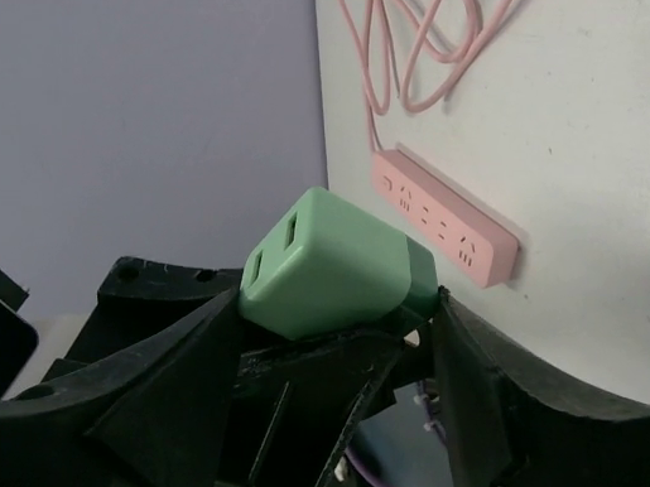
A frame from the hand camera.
**Question:** If the teal plug and the pink power strip were towed in a line straight toward the camera, would the teal plug be in front?
A. yes B. no
**Answer:** A

**Question:** Applying a synthetic depth-of-field filter focused right near the lens, which would lose less detail, the pink power strip or the teal plug?
A. the pink power strip B. the teal plug
**Answer:** B

**Question:** To reach the teal plug starting at the pink power strip, which would be the wrong way to move in the image, right or left?
A. left B. right
**Answer:** B

**Question:** Tallying items from right to left across the image, does the teal plug get tallied before the pink power strip?
A. no B. yes
**Answer:** A

